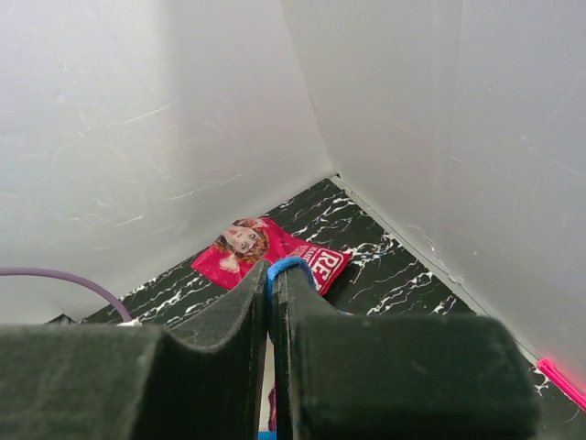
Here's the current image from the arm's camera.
### I want to know how far the point at <211, 227> is from the camera. (in centimeters) Digits only.
87.2

### Can you see whether the point at <7, 137> or the point at <317, 205> is farther from the camera?
point at <317, 205>

### Locate a pink-red snack bag with one point.
<243, 243>

